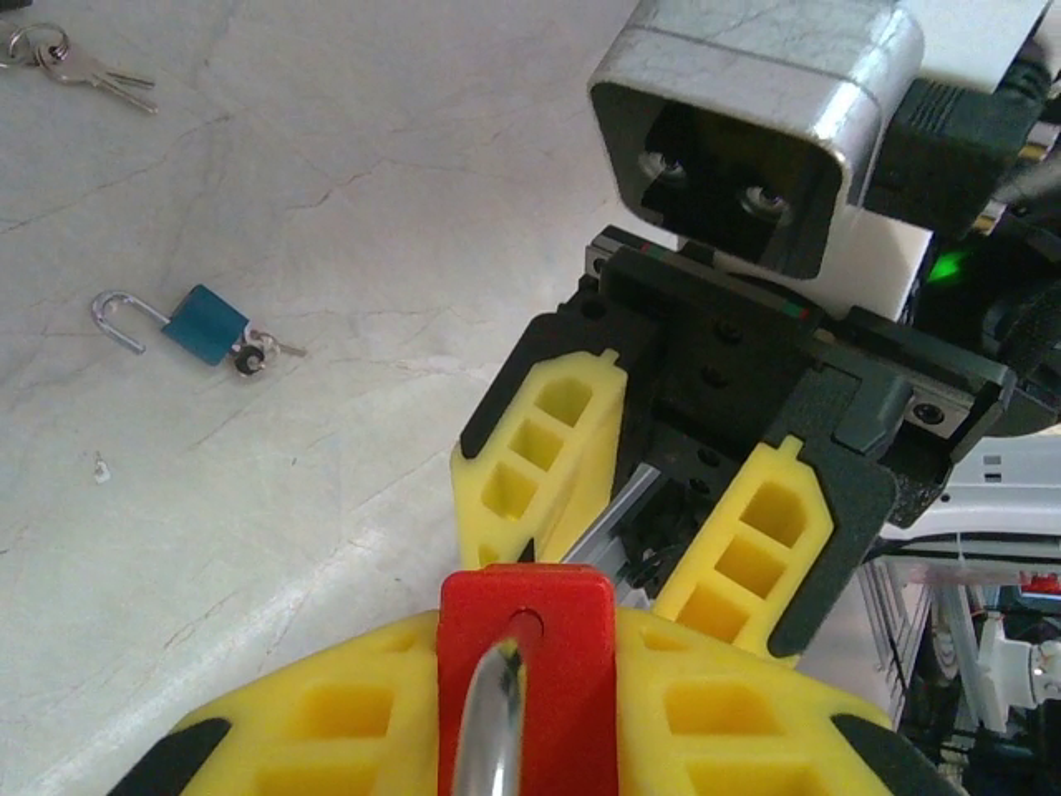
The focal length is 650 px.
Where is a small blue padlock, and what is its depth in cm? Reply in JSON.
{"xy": [208, 327], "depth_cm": 26.2}
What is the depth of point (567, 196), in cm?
46.0
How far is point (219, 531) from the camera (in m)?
0.268
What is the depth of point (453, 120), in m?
0.386
